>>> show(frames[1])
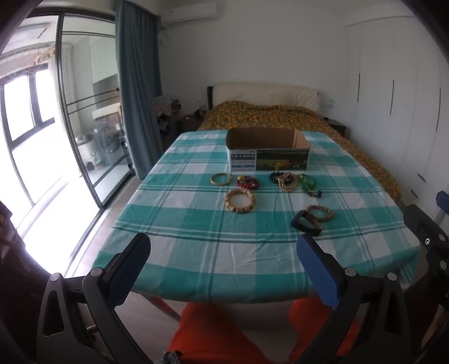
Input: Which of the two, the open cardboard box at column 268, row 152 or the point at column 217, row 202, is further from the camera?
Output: the open cardboard box at column 268, row 152
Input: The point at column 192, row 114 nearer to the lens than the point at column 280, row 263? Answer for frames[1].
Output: no
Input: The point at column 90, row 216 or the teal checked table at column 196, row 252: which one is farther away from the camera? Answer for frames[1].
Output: the point at column 90, row 216
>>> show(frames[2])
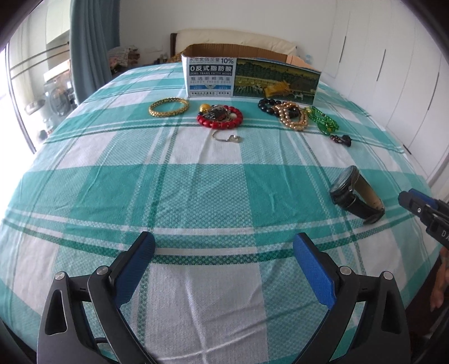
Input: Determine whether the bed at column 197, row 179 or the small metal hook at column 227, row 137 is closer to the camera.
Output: the bed
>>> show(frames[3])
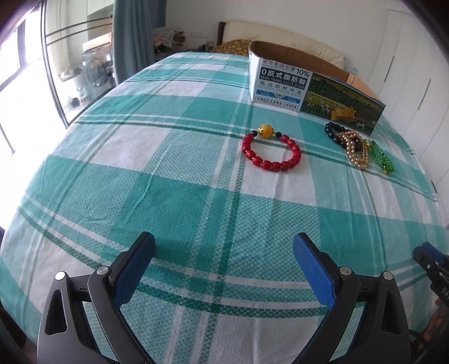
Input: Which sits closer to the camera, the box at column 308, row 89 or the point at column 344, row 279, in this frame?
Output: the point at column 344, row 279
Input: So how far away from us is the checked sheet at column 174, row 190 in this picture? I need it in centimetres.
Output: about 14.5 cm
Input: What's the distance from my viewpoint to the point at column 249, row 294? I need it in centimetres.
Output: about 9.9 cm
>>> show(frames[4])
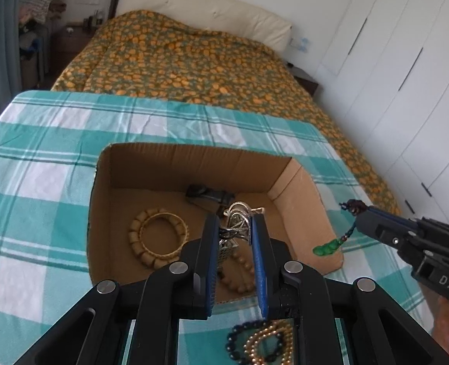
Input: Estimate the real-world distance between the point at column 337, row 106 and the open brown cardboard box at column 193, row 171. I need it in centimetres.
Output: about 244.8 cm
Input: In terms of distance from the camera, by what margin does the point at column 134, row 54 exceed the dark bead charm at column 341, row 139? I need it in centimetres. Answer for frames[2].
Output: about 136.6 cm
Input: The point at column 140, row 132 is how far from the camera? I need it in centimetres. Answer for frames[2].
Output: about 20.5 cm
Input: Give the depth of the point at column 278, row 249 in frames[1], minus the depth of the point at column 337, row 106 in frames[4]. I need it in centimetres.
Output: -196.2 cm
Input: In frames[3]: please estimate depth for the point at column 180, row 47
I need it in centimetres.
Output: about 175.2 cm
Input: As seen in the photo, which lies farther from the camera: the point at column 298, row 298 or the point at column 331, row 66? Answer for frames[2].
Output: the point at column 331, row 66
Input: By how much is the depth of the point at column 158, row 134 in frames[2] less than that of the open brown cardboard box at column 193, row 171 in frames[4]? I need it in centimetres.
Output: 14.3 cm
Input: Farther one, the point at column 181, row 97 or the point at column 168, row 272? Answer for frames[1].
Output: the point at column 181, row 97
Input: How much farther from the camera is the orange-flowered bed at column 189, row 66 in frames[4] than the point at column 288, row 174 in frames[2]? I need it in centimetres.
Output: 129.2 cm
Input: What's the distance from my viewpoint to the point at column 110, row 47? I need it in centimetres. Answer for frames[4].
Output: about 133.7 cm
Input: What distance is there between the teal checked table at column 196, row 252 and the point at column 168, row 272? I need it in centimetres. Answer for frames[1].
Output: about 7.1 cm
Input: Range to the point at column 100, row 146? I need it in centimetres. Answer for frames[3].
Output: about 17.2 cm
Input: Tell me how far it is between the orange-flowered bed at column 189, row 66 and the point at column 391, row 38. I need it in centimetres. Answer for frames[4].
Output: about 188.3 cm
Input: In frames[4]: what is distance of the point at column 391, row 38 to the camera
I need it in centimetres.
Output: about 151.2 cm
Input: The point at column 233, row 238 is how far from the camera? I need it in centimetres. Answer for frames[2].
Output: about 12.2 cm
